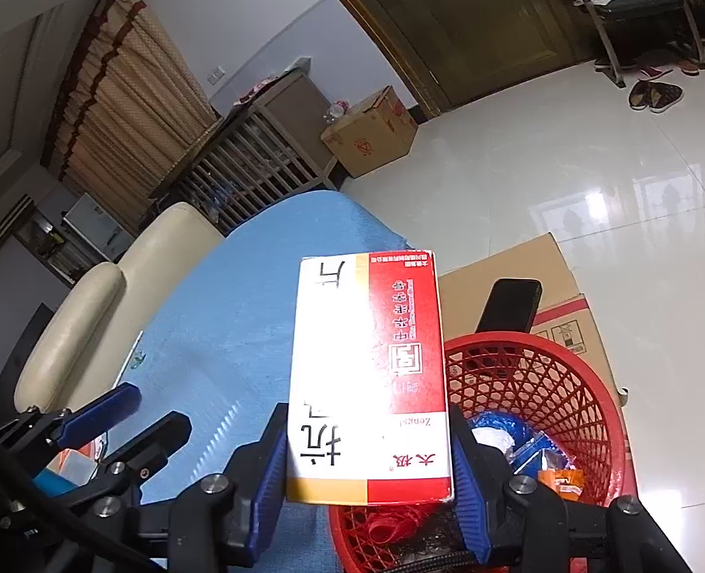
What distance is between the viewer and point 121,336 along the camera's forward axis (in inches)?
36.78

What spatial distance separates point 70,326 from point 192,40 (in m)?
2.569

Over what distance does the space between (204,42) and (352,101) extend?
50.24 inches

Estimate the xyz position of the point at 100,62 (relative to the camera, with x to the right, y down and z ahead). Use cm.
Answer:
(-227.3, -208.0, 237.8)

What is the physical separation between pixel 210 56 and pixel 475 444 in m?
3.158

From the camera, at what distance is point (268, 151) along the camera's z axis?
221.0 centimetres

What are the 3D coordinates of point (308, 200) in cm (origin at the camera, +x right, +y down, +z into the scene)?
(-8.5, -16.6, 70.8)

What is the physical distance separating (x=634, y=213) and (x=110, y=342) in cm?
160.3

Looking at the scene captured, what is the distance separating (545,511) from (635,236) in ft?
3.700

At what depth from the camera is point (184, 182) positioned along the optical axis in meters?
2.550

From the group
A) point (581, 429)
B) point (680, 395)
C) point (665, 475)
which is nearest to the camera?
point (581, 429)

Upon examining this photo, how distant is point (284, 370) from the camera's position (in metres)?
0.377

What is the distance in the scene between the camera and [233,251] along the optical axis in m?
0.809

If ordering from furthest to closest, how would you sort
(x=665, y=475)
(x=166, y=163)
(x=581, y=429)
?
(x=166, y=163) > (x=665, y=475) > (x=581, y=429)

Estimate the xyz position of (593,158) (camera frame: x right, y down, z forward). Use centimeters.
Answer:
(92.1, -51.4, 117.8)

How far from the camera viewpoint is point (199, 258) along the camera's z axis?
119.8 centimetres

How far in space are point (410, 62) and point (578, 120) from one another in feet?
4.005

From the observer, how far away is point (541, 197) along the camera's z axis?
123.6 cm

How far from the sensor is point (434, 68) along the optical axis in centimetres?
216.3

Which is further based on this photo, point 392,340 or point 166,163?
point 166,163

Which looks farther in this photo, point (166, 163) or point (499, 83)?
point (166, 163)

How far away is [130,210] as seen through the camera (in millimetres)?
3814

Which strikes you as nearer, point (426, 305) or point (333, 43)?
point (426, 305)
